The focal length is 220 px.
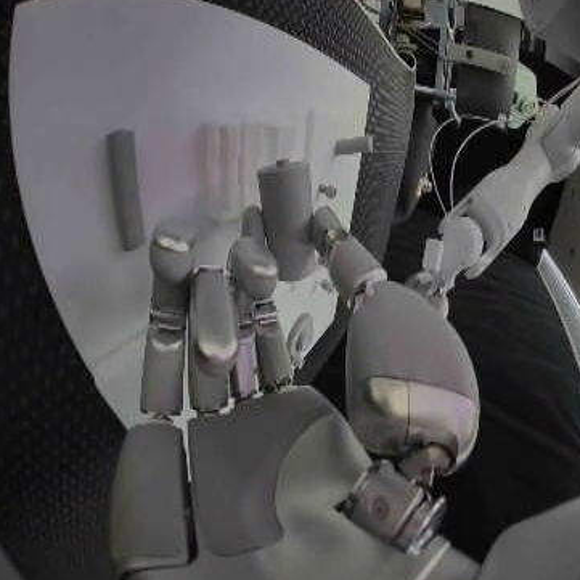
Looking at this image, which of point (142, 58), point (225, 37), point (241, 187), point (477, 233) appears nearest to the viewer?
point (142, 58)

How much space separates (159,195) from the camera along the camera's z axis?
0.112 meters

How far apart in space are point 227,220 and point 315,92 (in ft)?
0.461

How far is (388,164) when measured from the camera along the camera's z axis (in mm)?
453

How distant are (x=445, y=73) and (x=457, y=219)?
1.091m

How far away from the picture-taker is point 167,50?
7.8cm

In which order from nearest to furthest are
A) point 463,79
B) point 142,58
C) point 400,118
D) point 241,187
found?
point 142,58 → point 241,187 → point 400,118 → point 463,79

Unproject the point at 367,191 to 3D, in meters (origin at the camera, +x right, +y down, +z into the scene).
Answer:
(0.154, -0.155, 0.392)

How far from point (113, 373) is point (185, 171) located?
0.412 ft

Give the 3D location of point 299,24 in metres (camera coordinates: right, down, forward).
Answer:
(0.007, -0.191, 0.133)

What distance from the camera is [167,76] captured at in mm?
86

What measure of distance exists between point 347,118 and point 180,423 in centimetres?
34.3

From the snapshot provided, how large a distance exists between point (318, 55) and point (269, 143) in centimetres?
10.1

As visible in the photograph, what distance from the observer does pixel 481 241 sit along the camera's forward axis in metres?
0.277

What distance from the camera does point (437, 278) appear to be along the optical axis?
1.163 feet

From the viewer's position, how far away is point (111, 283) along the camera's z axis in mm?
106

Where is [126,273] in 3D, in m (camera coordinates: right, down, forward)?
(-0.103, -0.006, 0.112)

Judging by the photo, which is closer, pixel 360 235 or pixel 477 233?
pixel 477 233

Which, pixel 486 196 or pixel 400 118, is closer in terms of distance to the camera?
pixel 486 196

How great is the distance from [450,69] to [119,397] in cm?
161.8

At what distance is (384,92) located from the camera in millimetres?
314

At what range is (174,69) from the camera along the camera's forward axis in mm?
86

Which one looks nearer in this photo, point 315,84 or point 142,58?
point 142,58
